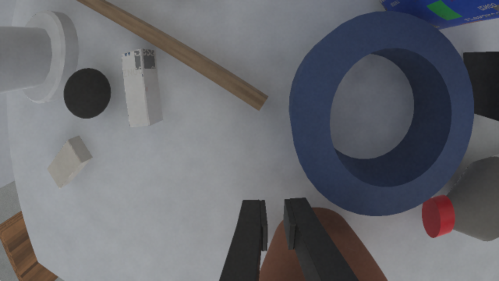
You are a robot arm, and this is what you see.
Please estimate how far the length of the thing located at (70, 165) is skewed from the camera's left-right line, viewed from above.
~35 degrees
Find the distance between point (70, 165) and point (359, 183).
~23.4 cm
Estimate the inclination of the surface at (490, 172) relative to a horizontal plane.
~77 degrees
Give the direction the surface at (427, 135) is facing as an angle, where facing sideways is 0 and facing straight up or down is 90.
~0 degrees
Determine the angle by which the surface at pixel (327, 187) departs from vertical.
~90 degrees
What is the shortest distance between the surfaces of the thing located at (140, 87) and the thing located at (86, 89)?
~2.0 cm
